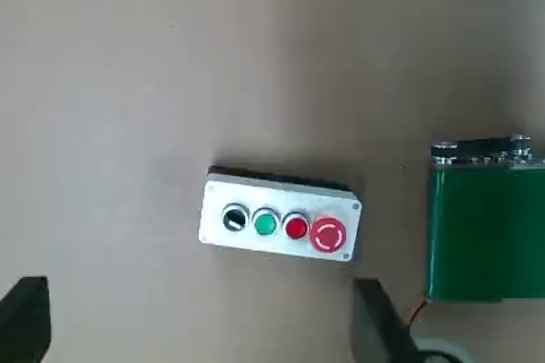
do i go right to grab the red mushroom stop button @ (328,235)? yes
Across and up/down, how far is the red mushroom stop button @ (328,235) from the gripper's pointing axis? The gripper should go 0.10 meters right and 0.12 meters down.
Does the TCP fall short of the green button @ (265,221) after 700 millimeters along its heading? no
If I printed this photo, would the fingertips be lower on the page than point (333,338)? No.
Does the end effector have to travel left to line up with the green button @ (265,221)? no
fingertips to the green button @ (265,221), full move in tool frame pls In the end effector's own frame, reaching the green button @ (265,221) takes a move of 0.04 meters right, 0.11 meters down and 0.38 meters forward.
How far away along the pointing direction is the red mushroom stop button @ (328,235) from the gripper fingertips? Estimated 0.37 meters.
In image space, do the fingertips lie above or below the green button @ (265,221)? The fingertips appear below the green button @ (265,221) in the photo.
